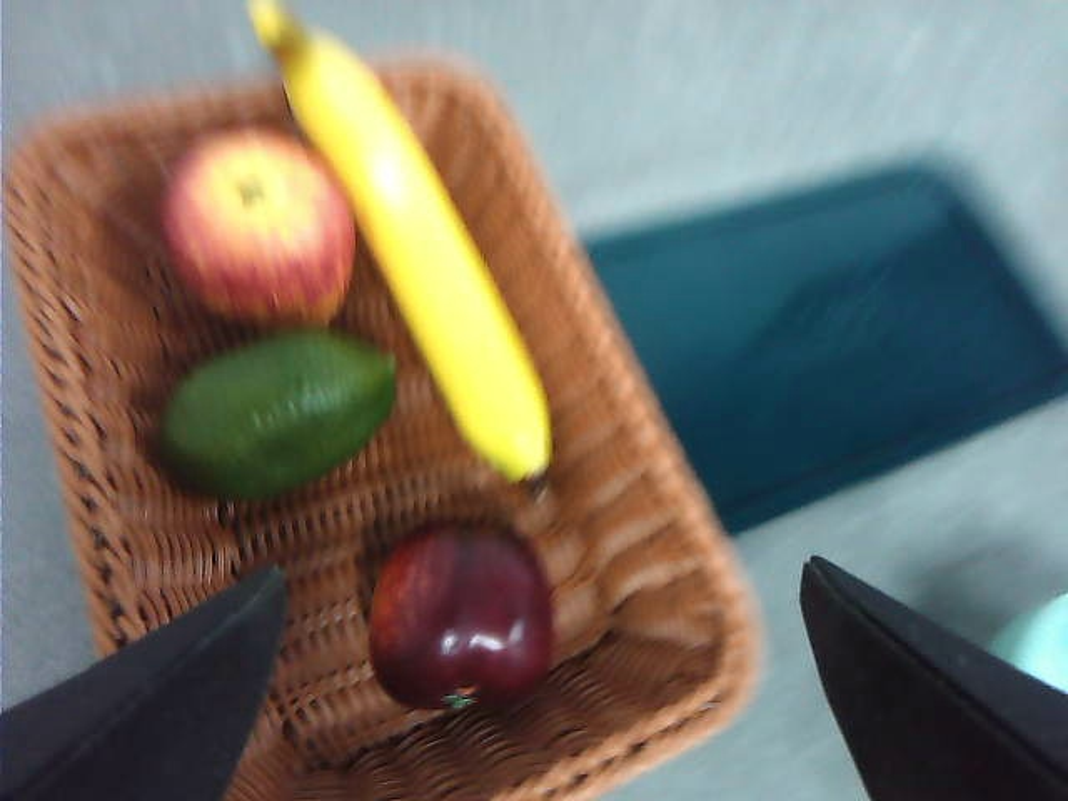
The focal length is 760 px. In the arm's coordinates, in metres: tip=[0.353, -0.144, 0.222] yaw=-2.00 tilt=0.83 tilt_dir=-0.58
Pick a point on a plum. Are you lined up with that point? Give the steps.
Plum: at (463, 613)
Where the gripper would land, going straight down: (484, 678)
Offset right in the image ≈ -0.009 m
Offset up in the image ≈ 0.019 m
Image right, in the arm's axes = (cos(yaw), sin(yaw)) = (cos(-2.00), sin(-2.00)) = (-0.416, -0.909)
Image up, in the arm's axes = (-sin(yaw), cos(yaw)) = (0.909, -0.416)
Move = offset right × image right + offset up × image up = -0.009 × (-0.416, -0.909) + 0.019 × (0.909, -0.416) = (0.021, 0.000) m
New position = tip + move = (0.353, -0.144) + (0.021, 0.000) = (0.374, -0.144) m
Length of the move = √(0.021² + 0.000²) = 0.021 m
Lined up (within 0.02 m)? 0.021 ≥ 0.02, so no
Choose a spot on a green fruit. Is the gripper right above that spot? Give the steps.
Green fruit: at (276, 414)
Where the gripper would land, going straight down: (484, 678)
Offset right in the image ≈ -0.076 m
Offset up in the image ≈ 0.084 m
Image right, in the arm's axes = (cos(yaw), sin(yaw)) = (cos(-2.00), sin(-2.00)) = (-0.416, -0.909)
Image up, in the arm's axes = (-sin(yaw), cos(yaw)) = (0.909, -0.416)
Move = offset right × image right + offset up × image up = -0.076 × (-0.416, -0.909) + 0.084 × (0.909, -0.416) = (0.108, 0.034) m
New position = tip + move = (0.353, -0.144) + (0.108, 0.034) = (0.461, -0.110) m
Length of the move = √(0.108² + 0.034²) = 0.113 m
Lined up (within 0.02 m)? 0.113 ≥ 0.02, so no
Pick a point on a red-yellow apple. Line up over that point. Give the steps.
Red-yellow apple: at (261, 226)
Where the gripper would land, going straight down: (484, 678)
Offset right in the image ≈ -0.087 m
Offset up in the image ≈ 0.149 m
Image right, in the arm's axes = (cos(yaw), sin(yaw)) = (cos(-2.00), sin(-2.00)) = (-0.416, -0.909)
Image up, in the arm's axes = (-sin(yaw), cos(yaw)) = (0.909, -0.416)
Move = offset right × image right + offset up × image up = -0.087 × (-0.416, -0.909) + 0.149 × (0.909, -0.416) = (0.172, 0.017) m
New position = tip + move = (0.353, -0.144) + (0.172, 0.017) = (0.525, -0.127) m
Length of the move = √(0.172² + 0.017²) = 0.173 m
Already lined up (within 0.02 m)? 0.173 ≥ 0.02, so no
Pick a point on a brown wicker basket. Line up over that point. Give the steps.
Brown wicker basket: at (74, 434)
Where the gripper would land, going straight down: (484, 678)
Offset right in the image ≈ -0.137 m
Offset up in the image ≈ 0.073 m
Image right, in the arm's axes = (cos(yaw), sin(yaw)) = (cos(-2.00), sin(-2.00)) = (-0.416, -0.909)
Image up, in the arm's axes = (-sin(yaw), cos(yaw)) = (0.909, -0.416)
Move = offset right × image right + offset up × image up = -0.137 × (-0.416, -0.909) + 0.073 × (0.909, -0.416) = (0.123, 0.094) m
New position = tip + move = (0.353, -0.144) + (0.123, 0.094) = (0.476, -0.050) m
Length of the move = √(0.123² + 0.094²) = 0.155 m
Already lined up (within 0.02 m)? 0.155 ≥ 0.02, so no
